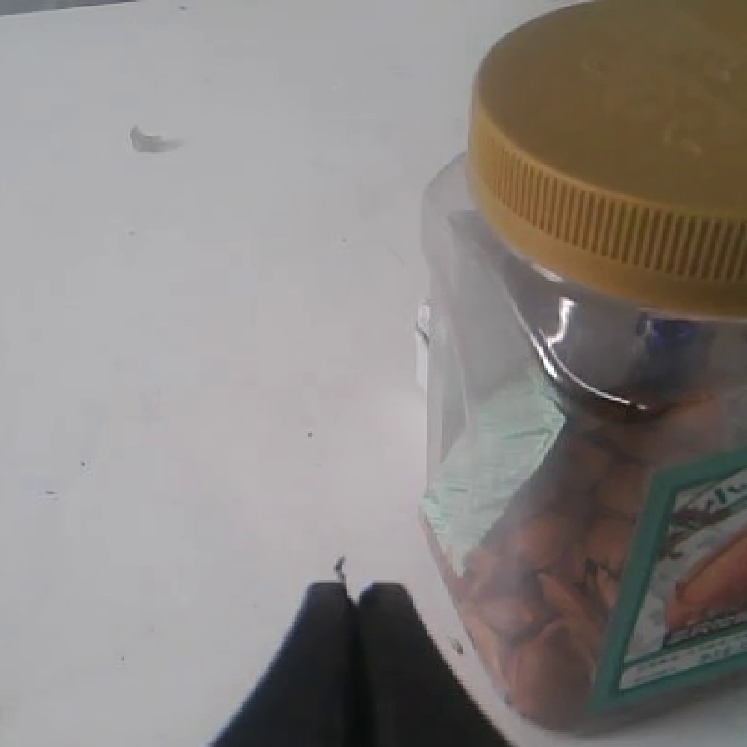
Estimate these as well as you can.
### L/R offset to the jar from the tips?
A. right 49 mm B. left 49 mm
A

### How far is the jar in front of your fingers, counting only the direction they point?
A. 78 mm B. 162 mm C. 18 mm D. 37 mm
D

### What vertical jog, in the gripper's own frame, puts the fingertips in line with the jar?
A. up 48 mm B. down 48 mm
A

